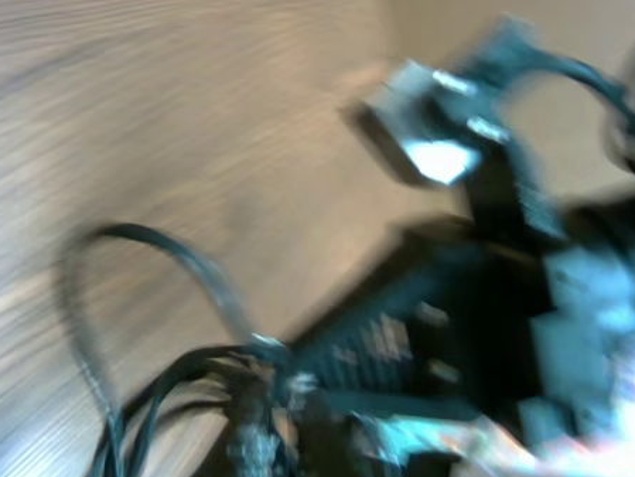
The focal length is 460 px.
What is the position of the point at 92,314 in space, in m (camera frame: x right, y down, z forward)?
(-0.156, 0.053, 0.307)

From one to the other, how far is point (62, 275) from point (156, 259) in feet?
0.254

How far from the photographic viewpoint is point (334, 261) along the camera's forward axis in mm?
597

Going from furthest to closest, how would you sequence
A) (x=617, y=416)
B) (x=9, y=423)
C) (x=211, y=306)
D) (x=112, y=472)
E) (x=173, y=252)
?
1. (x=211, y=306)
2. (x=173, y=252)
3. (x=112, y=472)
4. (x=9, y=423)
5. (x=617, y=416)

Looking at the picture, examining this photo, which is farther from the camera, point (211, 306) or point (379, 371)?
point (211, 306)

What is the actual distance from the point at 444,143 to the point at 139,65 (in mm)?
284

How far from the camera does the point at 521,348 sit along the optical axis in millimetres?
156

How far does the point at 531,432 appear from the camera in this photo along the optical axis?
151 mm

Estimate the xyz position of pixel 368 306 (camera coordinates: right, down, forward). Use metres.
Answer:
(0.018, 0.024, 0.163)

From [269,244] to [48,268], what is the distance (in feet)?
0.770

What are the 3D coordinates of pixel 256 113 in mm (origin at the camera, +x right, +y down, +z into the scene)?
(-64, -129, 476)

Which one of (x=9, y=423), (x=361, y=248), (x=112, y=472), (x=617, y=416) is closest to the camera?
(x=617, y=416)

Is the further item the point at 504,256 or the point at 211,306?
the point at 211,306

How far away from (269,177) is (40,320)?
0.273 metres

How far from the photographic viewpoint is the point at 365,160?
693 mm

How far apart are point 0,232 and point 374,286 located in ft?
0.747

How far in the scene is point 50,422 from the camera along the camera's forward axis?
0.277 metres

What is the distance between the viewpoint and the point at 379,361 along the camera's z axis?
0.167 metres

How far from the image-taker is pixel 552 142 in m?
0.788

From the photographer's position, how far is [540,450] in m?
0.152

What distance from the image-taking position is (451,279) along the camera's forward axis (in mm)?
160

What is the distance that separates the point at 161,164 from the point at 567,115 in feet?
2.193
